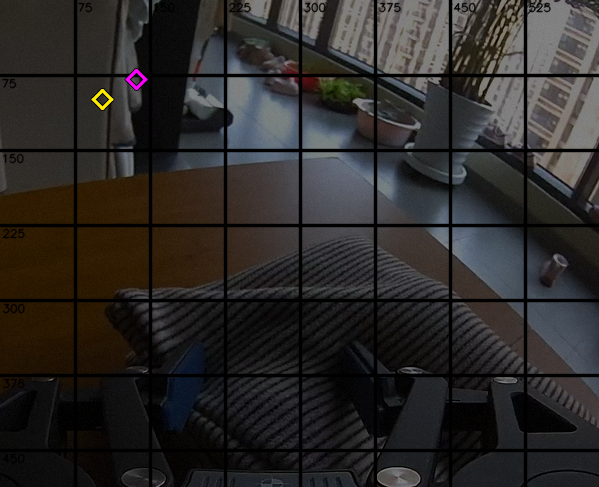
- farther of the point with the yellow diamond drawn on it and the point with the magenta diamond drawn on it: The point with the magenta diamond drawn on it.
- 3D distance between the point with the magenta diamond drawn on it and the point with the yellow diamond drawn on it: 37.8 centimetres.
